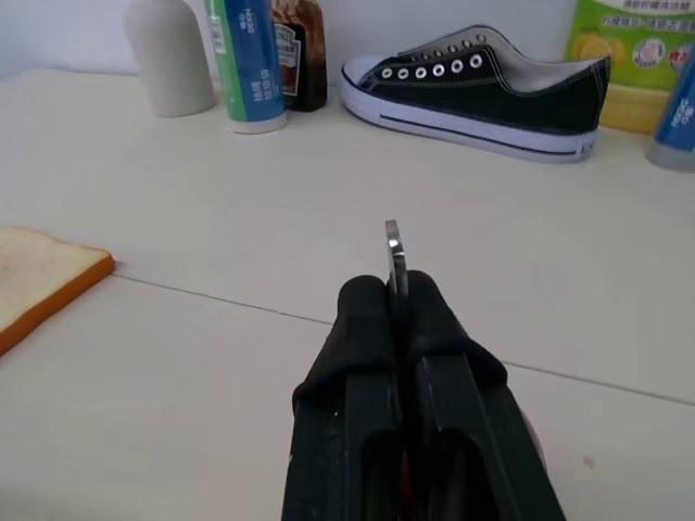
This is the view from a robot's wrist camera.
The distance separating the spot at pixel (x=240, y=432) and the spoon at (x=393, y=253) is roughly 133mm.
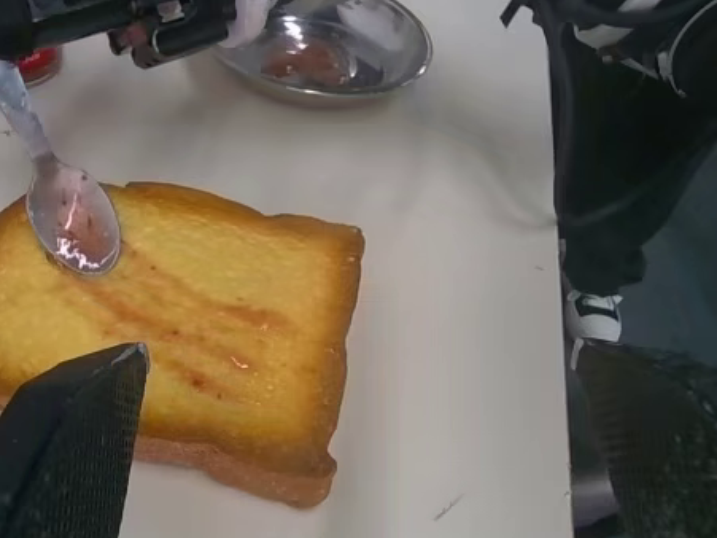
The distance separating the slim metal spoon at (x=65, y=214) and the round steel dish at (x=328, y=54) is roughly 212mm.
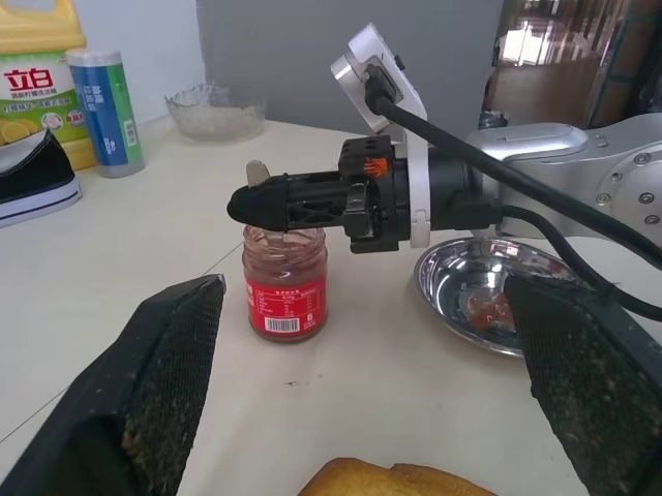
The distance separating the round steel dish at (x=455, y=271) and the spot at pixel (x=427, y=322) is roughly 61mm.
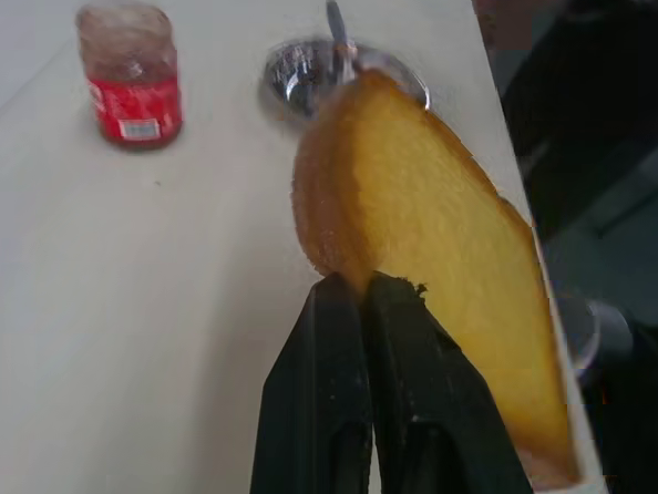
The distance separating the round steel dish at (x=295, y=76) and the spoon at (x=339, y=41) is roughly 65mm.
